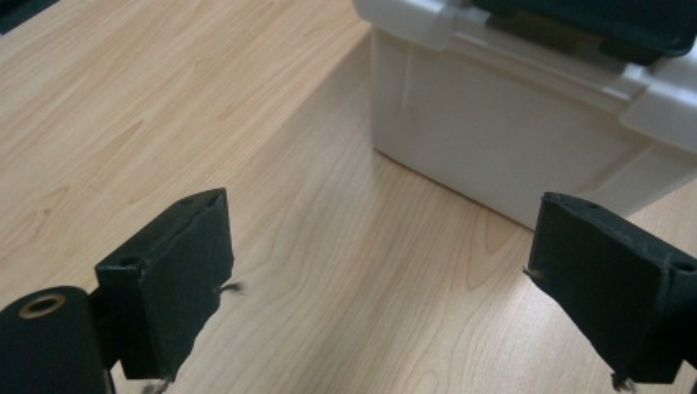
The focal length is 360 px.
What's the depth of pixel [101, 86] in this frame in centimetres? 30.9
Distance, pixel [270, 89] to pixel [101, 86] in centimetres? 15.0
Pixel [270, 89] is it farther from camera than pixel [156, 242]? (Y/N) Y.
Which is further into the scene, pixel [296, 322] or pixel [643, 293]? pixel [296, 322]
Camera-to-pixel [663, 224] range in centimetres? 23.7
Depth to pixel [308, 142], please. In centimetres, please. 27.5
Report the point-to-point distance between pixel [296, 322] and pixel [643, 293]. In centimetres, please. 18.0
